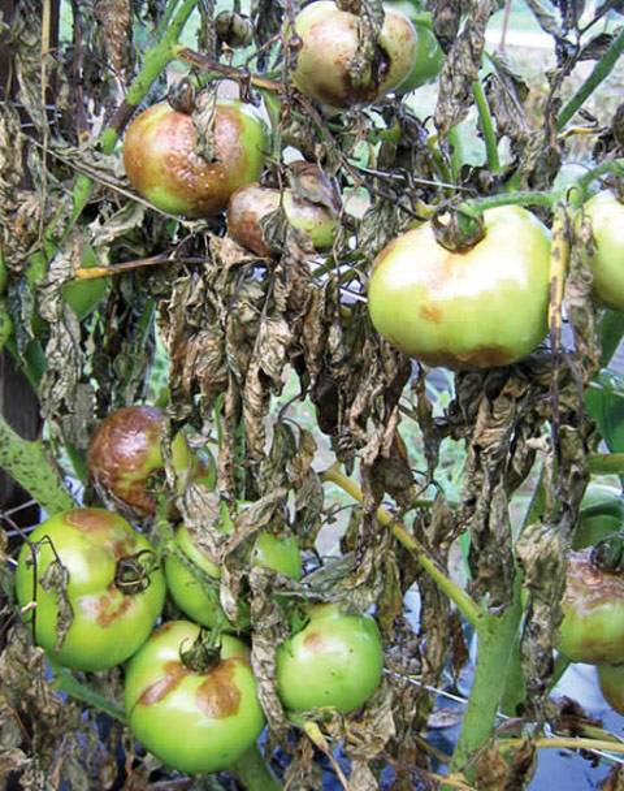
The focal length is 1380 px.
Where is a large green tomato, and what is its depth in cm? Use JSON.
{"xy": [466, 293], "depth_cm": 52.0}
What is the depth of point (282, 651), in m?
0.68
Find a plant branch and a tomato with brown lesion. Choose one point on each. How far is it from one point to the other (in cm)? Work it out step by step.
Plant branch: at (412, 548), depth ≈ 68.0 cm
Tomato with brown lesion: at (89, 588), depth ≈ 67.1 cm
Difference across the image ≈ 16.0 cm
Depth difference = 68.0 - 67.1 = 0.9 cm
Distance = sqrt(difference across the image^2 + depth difference^2) = sqrt(16.0^2 + 0.9^2) = 16.0 cm
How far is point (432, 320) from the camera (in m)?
0.52
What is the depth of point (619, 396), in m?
0.67
